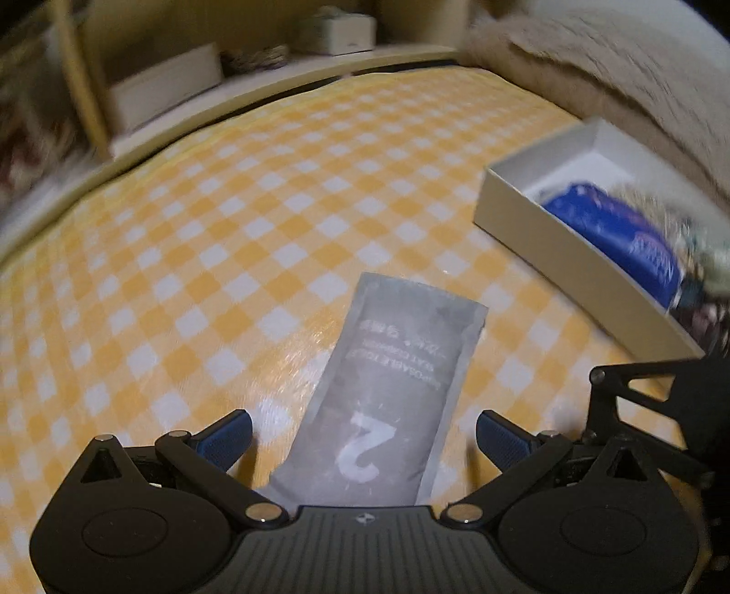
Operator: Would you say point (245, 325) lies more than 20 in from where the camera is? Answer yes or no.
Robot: no
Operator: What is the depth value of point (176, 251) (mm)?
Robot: 215 mm
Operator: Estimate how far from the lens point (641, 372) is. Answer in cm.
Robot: 10.7 cm
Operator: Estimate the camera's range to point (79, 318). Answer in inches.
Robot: 7.1 in
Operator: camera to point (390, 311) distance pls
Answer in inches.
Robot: 7.1 in
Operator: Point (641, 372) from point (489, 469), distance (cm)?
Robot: 8.8 cm
